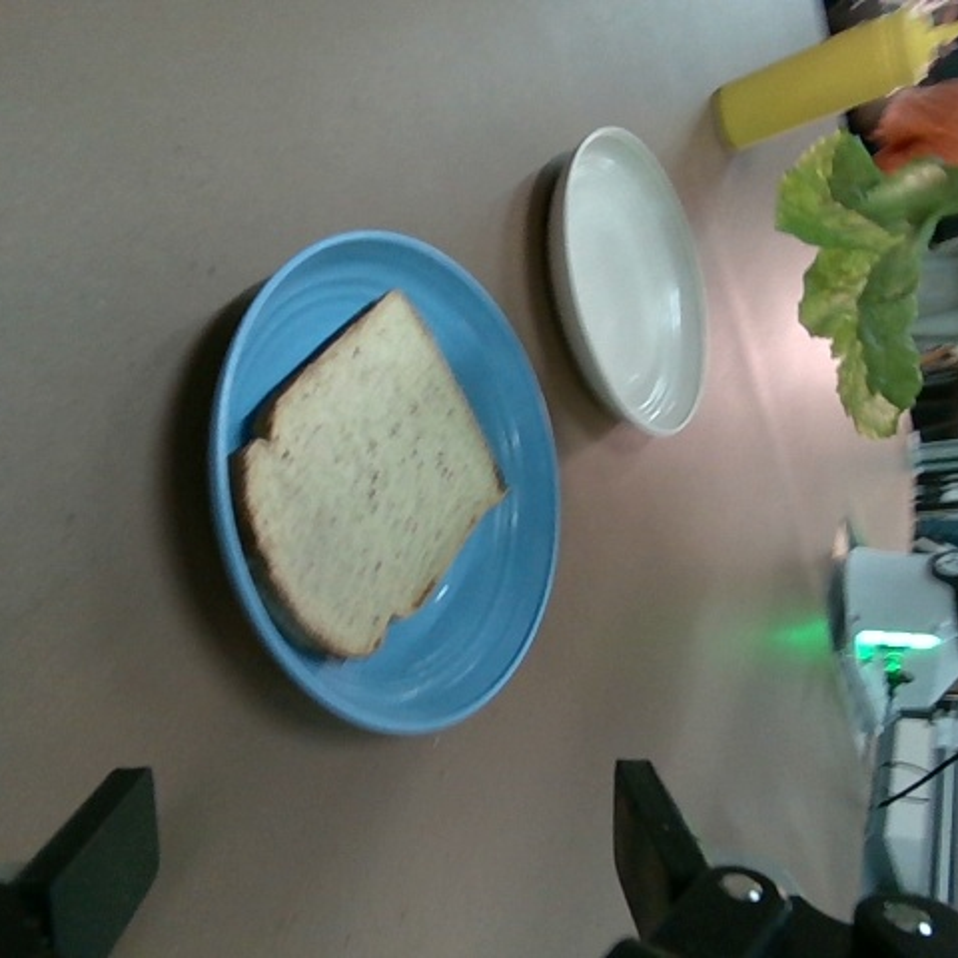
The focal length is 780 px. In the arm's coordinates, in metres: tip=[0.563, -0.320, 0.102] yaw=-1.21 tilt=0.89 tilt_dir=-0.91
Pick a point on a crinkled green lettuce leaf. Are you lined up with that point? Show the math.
Crinkled green lettuce leaf: pixel (873, 270)
Spot straight below the gripper: (132, 729)
Gap right in the image ~ 0.371 m
Gap up in the image ~ 0.226 m
Image right, in the arm's axes = (cos(yaw), sin(yaw)) = (cos(-1.21), sin(-1.21)) = (0.353, -0.936)
Image up, in the arm's axes = (-sin(yaw), cos(yaw)) = (0.936, 0.353)
Move = gap right * image right + gap up * image up = 0.371 * (0.353, -0.936) + 0.226 * (0.936, 0.353) = (0.342, -0.267) m
New position = tip + move = (0.563, -0.320) + (0.342, -0.267) = (0.905, -0.587) m
Length of the move = sqrt(0.342**2 + (-0.267)**2) = 0.434 m
Lined up (within 0.02 m)? 0.434 >= 0.02, so no
